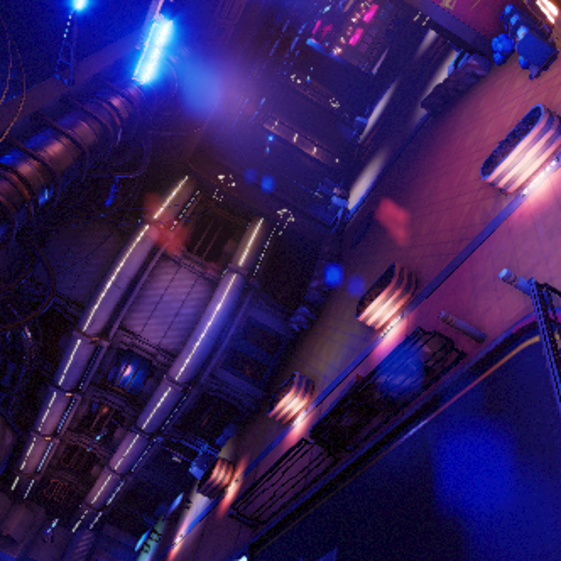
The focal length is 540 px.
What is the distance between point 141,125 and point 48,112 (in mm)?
4671

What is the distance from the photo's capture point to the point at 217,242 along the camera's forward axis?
2886cm

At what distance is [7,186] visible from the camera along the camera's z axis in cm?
1366

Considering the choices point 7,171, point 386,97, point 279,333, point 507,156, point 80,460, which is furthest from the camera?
point 386,97

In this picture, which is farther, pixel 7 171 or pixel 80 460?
pixel 80 460

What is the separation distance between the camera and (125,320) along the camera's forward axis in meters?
25.6

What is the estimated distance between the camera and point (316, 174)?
35.9m

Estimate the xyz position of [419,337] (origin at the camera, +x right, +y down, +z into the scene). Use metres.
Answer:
(3.07, 1.17, 11.93)

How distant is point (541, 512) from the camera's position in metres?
8.35

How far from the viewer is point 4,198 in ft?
43.4

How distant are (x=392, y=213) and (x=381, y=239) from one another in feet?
4.18

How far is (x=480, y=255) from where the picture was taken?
13558mm

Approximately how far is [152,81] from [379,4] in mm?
56448

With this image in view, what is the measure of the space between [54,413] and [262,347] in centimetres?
1197

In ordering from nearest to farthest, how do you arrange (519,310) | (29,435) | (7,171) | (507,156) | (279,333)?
(519,310) → (507,156) → (7,171) → (279,333) → (29,435)

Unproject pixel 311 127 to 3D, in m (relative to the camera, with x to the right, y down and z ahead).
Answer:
(2.44, -11.83, 40.16)

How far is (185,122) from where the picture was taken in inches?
1066

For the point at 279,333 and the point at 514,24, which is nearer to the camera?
the point at 514,24

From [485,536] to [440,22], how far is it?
17692 millimetres

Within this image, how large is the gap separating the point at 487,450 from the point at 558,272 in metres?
3.59

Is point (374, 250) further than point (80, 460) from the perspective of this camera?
No

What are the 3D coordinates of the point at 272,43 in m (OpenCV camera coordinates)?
(-0.37, -12.59, 27.28)

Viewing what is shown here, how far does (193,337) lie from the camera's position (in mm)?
24985
